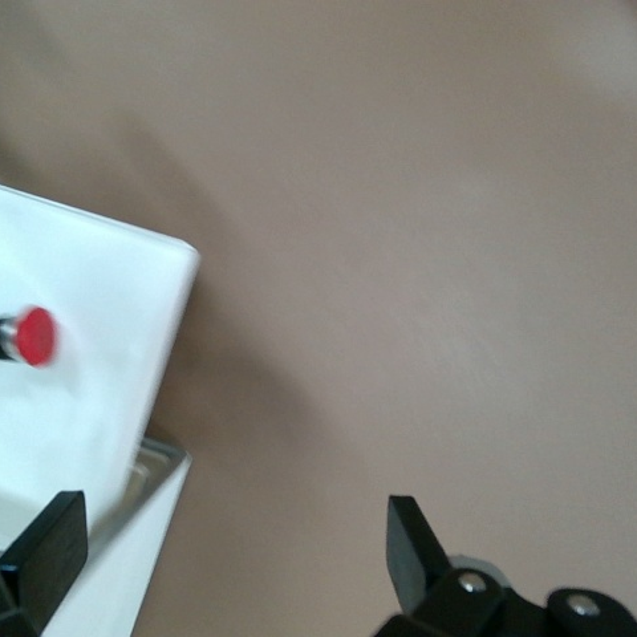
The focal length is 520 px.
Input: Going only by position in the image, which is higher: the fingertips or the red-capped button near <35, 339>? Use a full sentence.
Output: The red-capped button near <35, 339> is higher in the image.
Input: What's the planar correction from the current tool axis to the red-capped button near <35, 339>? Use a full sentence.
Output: The sideways and vertical offset from the gripper's axis to the red-capped button near <35, 339> is 13.8 cm left and 3.0 cm up.
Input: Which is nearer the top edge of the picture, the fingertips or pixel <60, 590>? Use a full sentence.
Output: The fingertips are nearer the top of the picture than pixel <60, 590>.
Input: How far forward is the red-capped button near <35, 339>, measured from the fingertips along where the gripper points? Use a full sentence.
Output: Only counting the approach direction, the red-capped button near <35, 339> is forward of the fingertip plane by 16.3 cm.
